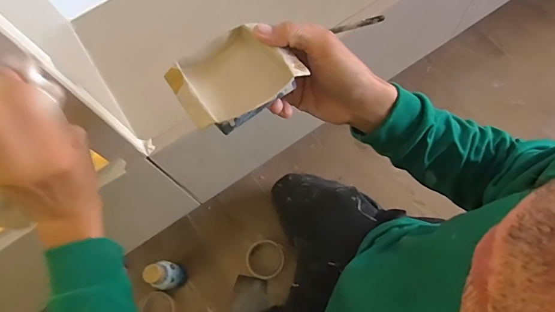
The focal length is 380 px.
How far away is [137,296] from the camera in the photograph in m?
0.934

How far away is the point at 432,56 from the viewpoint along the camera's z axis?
1101 mm

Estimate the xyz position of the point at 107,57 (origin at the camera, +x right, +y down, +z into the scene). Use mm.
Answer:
(-265, -153, 601)

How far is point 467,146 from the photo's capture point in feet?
1.338

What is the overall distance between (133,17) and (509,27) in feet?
3.550

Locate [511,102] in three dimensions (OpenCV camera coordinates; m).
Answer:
(0.665, -0.152, 1.093)

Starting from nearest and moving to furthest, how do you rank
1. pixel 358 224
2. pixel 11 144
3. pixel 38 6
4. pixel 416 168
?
pixel 11 144
pixel 416 168
pixel 38 6
pixel 358 224

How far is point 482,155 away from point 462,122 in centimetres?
4.1

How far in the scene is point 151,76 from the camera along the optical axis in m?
0.601

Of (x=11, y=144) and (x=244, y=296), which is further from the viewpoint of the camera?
(x=244, y=296)

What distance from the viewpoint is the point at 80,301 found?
32.8 centimetres

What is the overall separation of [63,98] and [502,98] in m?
1.129

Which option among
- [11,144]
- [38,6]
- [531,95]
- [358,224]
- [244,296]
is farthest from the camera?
[531,95]

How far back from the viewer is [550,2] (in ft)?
3.850

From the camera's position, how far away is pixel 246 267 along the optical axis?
961 millimetres

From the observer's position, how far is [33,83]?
1.036 ft

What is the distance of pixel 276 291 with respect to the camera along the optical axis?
37.10 inches

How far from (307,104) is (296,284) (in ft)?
1.331

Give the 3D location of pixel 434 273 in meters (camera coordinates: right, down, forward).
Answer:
(0.129, 0.096, 0.315)

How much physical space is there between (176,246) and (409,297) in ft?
2.459

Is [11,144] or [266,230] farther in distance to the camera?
[266,230]

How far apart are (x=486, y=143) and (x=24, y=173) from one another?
439mm

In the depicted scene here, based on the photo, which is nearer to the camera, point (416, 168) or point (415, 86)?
point (416, 168)
